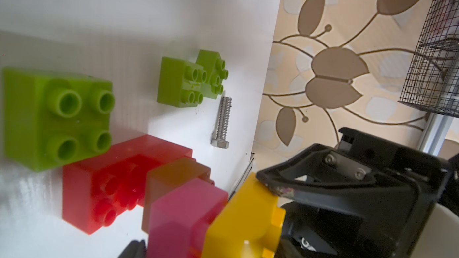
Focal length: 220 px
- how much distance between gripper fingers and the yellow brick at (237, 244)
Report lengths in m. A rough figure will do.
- That's about 0.02 m.
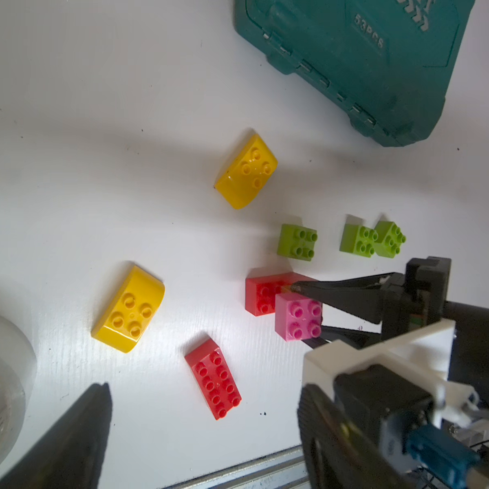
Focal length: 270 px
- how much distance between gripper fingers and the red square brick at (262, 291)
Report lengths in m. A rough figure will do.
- That's about 0.18 m.
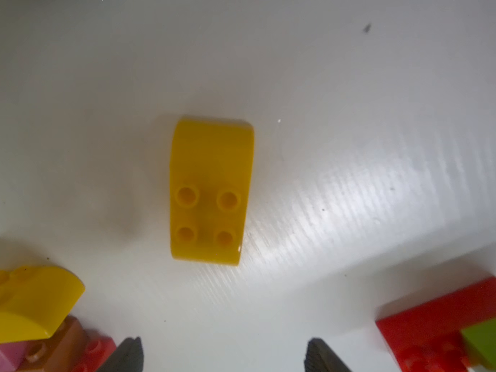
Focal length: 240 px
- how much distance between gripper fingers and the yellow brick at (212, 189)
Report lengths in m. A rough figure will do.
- That's about 0.06 m.
